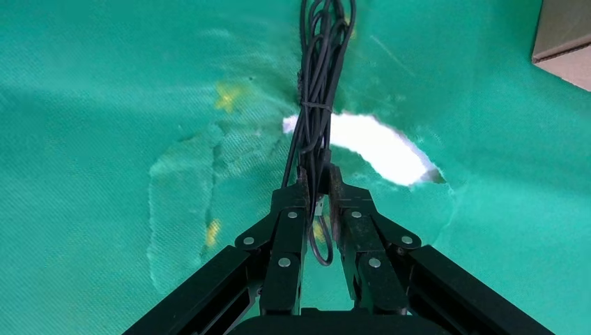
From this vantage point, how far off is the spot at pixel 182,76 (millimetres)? About 179 mm from the camera.
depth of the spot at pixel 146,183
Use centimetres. Roughly 17.4 cm.
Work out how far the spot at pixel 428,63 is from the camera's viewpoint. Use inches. Its depth is about 8.7 in.
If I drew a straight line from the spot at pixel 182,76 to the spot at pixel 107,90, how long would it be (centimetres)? 4.1 cm
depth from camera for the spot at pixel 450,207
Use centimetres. Approximately 22.7 cm.
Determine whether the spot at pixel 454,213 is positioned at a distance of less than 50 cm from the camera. Yes.
